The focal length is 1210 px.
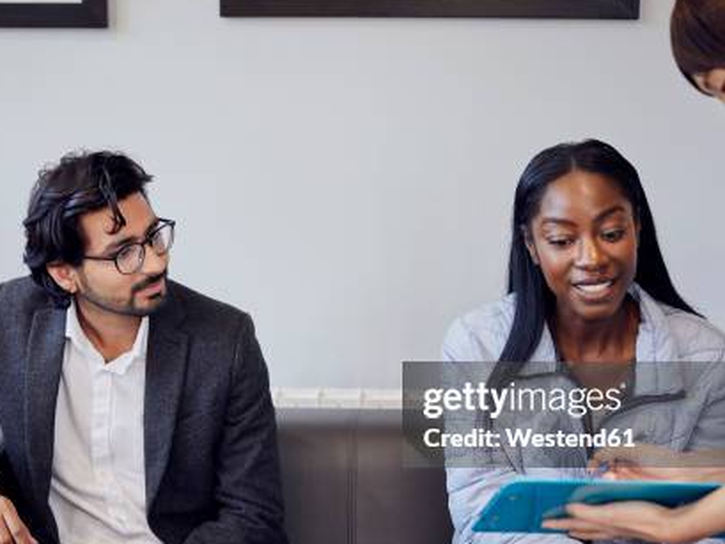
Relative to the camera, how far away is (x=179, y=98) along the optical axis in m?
2.70

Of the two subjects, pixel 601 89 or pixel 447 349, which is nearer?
pixel 447 349

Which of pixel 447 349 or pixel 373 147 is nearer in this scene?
pixel 447 349

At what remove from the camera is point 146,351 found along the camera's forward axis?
2.17 metres

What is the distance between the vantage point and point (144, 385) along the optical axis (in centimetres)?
216

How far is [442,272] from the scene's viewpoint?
8.92ft

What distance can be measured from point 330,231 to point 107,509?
854 mm

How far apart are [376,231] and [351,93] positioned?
310 millimetres

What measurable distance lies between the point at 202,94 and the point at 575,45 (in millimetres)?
819

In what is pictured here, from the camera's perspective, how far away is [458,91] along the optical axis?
266 centimetres

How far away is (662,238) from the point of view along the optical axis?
269cm

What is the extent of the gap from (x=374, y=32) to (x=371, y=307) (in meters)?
0.61

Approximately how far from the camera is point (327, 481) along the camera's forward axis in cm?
244

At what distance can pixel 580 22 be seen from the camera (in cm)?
263

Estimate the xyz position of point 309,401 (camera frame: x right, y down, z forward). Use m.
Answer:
(-0.12, 0.29, 2.70)

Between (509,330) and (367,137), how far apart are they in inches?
26.8

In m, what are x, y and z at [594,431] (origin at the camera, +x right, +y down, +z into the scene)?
(0.42, 0.29, 2.19)

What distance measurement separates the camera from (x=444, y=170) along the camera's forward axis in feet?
8.81

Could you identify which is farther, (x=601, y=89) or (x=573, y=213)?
(x=601, y=89)

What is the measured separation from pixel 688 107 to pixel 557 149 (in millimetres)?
605

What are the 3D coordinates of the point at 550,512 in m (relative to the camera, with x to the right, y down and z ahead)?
(0.23, 0.30, 1.50)
